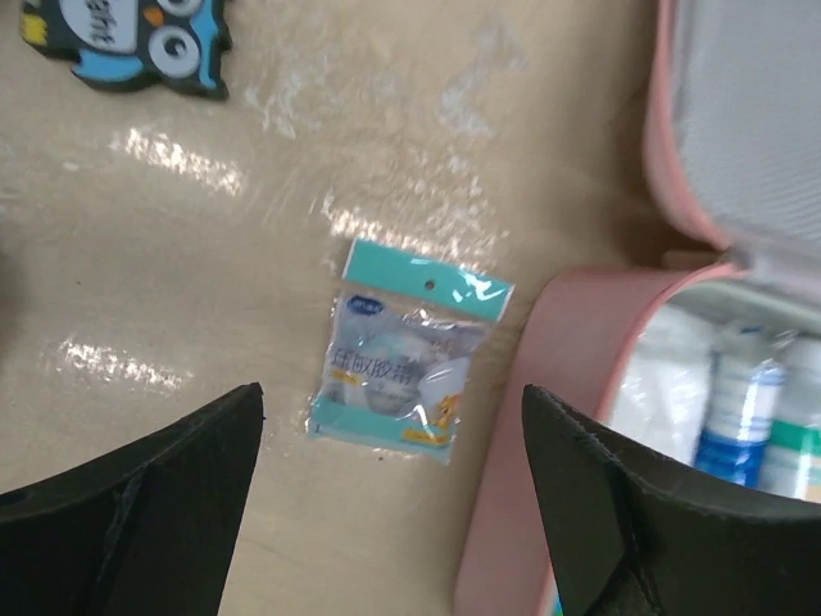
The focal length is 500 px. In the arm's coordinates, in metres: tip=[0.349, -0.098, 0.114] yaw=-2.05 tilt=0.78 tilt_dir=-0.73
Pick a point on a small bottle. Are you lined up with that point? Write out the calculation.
Small bottle: pixel (748, 379)
Where the gripper would land if lowered straight down: (352, 346)
Offset right in the picture ~ 0.199 m
Offset up in the picture ~ -0.018 m
Picture right, in the arm's axes = (cos(yaw), sin(yaw)) = (cos(-2.05), sin(-2.05)) = (-0.461, -0.887)
Picture up, in the arm's axes = (-sin(yaw), cos(yaw)) = (0.887, -0.461)
Move = offset right * picture right + offset up * picture up = 0.199 * (-0.461, -0.887) + (-0.018) * (0.887, -0.461) = (-0.108, -0.168) m
New position = tip + move = (0.349, -0.098) + (-0.108, -0.168) = (0.241, -0.266) m
Length of the move = sqrt((-0.108)**2 + (-0.168)**2) = 0.200 m
Lined up (within 0.02 m)? 0.200 >= 0.02, so no
